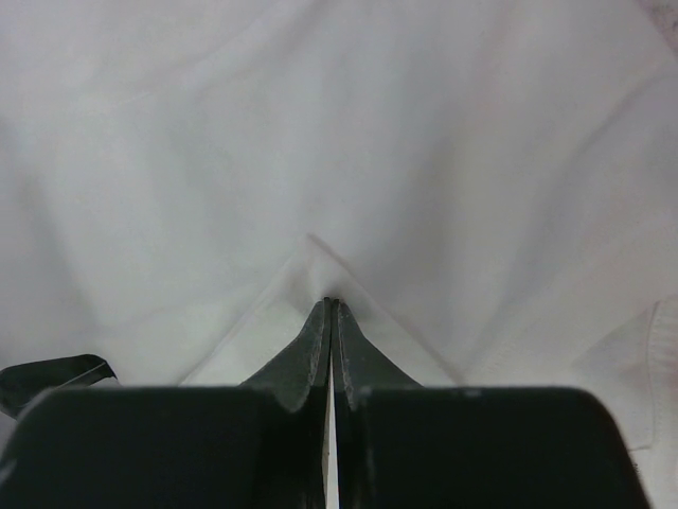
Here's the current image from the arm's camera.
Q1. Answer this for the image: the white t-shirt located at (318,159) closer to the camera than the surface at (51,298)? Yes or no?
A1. yes

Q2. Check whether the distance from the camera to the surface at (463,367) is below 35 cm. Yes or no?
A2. yes

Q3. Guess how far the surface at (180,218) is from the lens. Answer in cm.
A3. about 15.5 cm

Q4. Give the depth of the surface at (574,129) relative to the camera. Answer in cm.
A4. about 11.9 cm

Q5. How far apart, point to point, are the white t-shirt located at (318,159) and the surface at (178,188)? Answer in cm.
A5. about 5.4 cm

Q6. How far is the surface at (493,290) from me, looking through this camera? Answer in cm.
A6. about 13.9 cm

